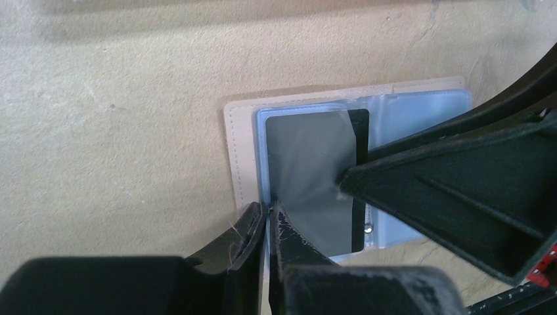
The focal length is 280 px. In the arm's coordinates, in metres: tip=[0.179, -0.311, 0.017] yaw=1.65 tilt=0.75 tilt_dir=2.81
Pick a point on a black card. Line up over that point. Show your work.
Black card: at (309, 170)
Spot straight below the gripper: (263, 203)
Offset right in the picture: about 0.024 m
Offset up in the picture: about 0.018 m
Picture right, in the arm's axes = (cos(yaw), sin(yaw)) = (cos(1.65), sin(1.65)) = (-0.079, 0.997)
Picture up, in the arm's axes = (-sin(yaw), cos(yaw)) = (-0.997, -0.079)
Move = offset right * picture right + offset up * picture up = 0.024 * (-0.079, 0.997) + 0.018 * (-0.997, -0.079) = (-0.020, 0.023) m
Target = tip + move = (0.179, -0.311) + (-0.020, 0.023) = (0.159, -0.288) m
Distance to move = sqrt((-0.020)^2 + 0.023^2) = 0.030 m
Lined up to begin with (within 0.02 m)? 0.030 >= 0.02, so no
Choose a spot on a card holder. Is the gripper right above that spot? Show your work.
Card holder: at (232, 151)
Spot straight below the gripper: (263, 203)
Offset right in the picture: about -0.017 m
Offset up in the picture: about 0.029 m
Picture right, in the arm's axes = (cos(yaw), sin(yaw)) = (cos(1.65), sin(1.65)) = (-0.079, 0.997)
Picture up, in the arm's axes = (-sin(yaw), cos(yaw)) = (-0.997, -0.079)
Move = offset right * picture right + offset up * picture up = -0.017 * (-0.079, 0.997) + 0.029 * (-0.997, -0.079) = (-0.028, -0.019) m
Target = tip + move = (0.179, -0.311) + (-0.028, -0.019) = (0.151, -0.330) m
Distance to move = sqrt((-0.028)^2 + (-0.019)^2) = 0.034 m
Lined up (within 0.02 m)? 0.034 >= 0.02, so no
